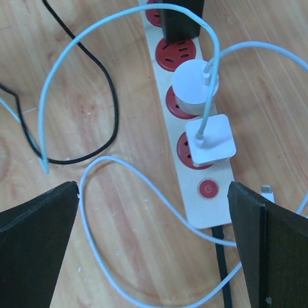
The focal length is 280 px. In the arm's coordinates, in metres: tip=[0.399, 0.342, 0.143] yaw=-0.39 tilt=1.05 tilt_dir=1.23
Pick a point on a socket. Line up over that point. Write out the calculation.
Socket: pixel (208, 205)
Going straight down, the gripper lands at: (165, 195)
Gap right in the image ≈ 0.037 m
Gap up in the image ≈ -0.009 m
Image right, in the arm's axes = (cos(yaw), sin(yaw)) = (cos(-0.39), sin(-0.39)) = (0.925, -0.380)
Image up, in the arm's axes = (-sin(yaw), cos(yaw)) = (0.380, 0.925)
Move = gap right · image right + gap up · image up = 0.037 · (0.925, -0.380) + (-0.009) · (0.380, 0.925) = (0.031, -0.022) m
New position = tip + move = (0.399, 0.342) + (0.031, -0.022) = (0.430, 0.320) m
Distance to move = √(0.031² + (-0.022)²) = 0.038 m
Already lined up (within 0.02 m)? 0.038 ≥ 0.02, so no
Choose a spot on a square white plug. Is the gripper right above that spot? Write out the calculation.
Square white plug: pixel (211, 140)
Going straight down, the gripper lands at: (165, 195)
Gap right in the image ≈ 0.036 m
Gap up in the image ≈ 0.038 m
Image right, in the arm's axes = (cos(yaw), sin(yaw)) = (cos(-0.39), sin(-0.39)) = (0.925, -0.380)
Image up, in the arm's axes = (-sin(yaw), cos(yaw)) = (0.380, 0.925)
Move = gap right · image right + gap up · image up = 0.036 · (0.925, -0.380) + 0.038 · (0.380, 0.925) = (0.048, 0.021) m
New position = tip + move = (0.399, 0.342) + (0.048, 0.021) = (0.447, 0.363) m
Distance to move = √(0.048² + 0.021²) = 0.052 m
Lined up (within 0.02 m)? 0.052 ≥ 0.02, so no
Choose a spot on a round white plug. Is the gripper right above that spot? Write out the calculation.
Round white plug: pixel (192, 83)
Going straight down, the gripper lands at: (165, 195)
Gap right in the image ≈ 0.024 m
Gap up in the image ≈ 0.079 m
Image right, in the arm's axes = (cos(yaw), sin(yaw)) = (cos(-0.39), sin(-0.39)) = (0.925, -0.380)
Image up, in the arm's axes = (-sin(yaw), cos(yaw)) = (0.380, 0.925)
Move = gap right · image right + gap up · image up = 0.024 · (0.925, -0.380) + 0.079 · (0.380, 0.925) = (0.052, 0.064) m
New position = tip + move = (0.399, 0.342) + (0.052, 0.064) = (0.451, 0.406) m
Distance to move = √(0.052² + 0.064²) = 0.082 m
Lined up (within 0.02 m)? 0.082 ≥ 0.02, so no
